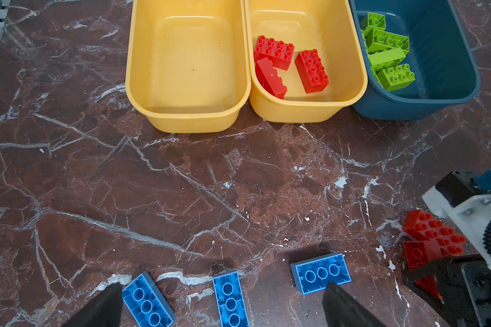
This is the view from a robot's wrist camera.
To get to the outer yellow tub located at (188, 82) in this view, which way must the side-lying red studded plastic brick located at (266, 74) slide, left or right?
left
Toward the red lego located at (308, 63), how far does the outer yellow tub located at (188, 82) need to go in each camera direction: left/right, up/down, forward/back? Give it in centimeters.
right by 19.8 centimeters, up by 2.5 centimeters, back by 0.7 centimeters
